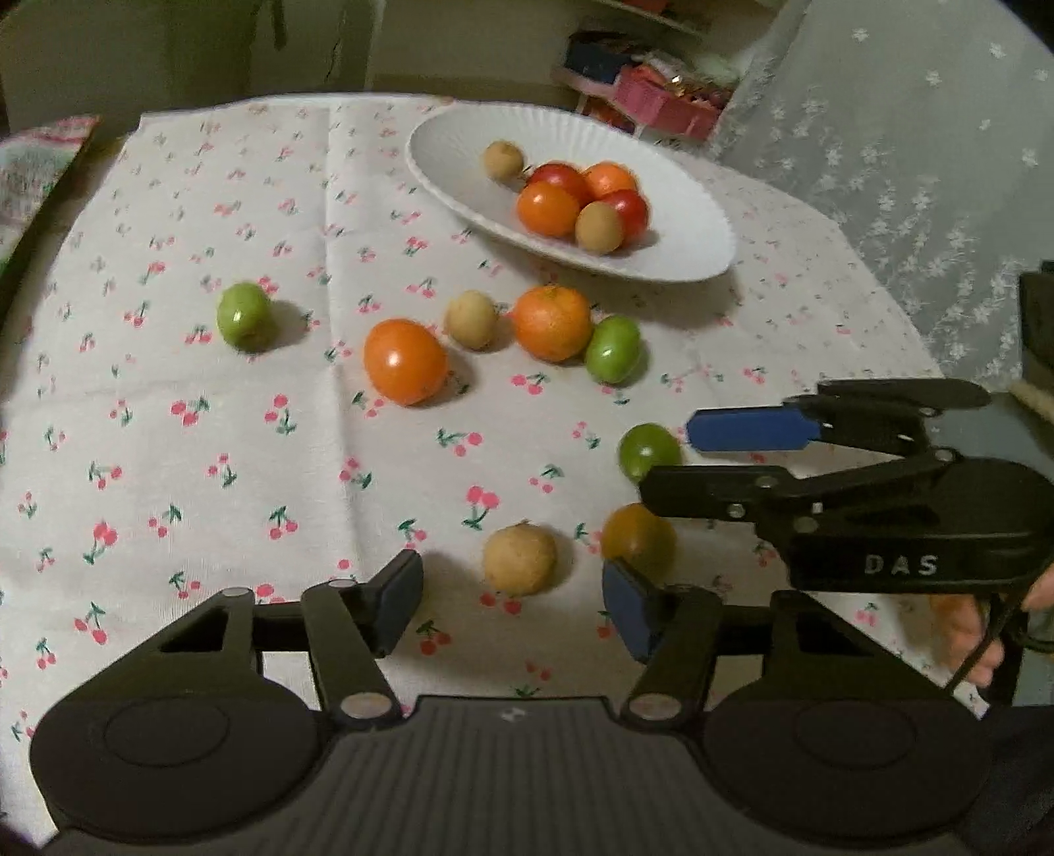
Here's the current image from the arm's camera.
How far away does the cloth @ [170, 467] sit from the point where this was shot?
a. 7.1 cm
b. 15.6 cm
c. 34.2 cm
b.
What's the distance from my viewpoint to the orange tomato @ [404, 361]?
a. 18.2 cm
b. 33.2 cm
a.
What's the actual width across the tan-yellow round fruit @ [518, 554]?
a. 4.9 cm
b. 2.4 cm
b.
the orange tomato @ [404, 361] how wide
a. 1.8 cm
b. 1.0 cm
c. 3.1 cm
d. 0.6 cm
c.
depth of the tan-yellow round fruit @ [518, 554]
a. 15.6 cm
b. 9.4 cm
a.
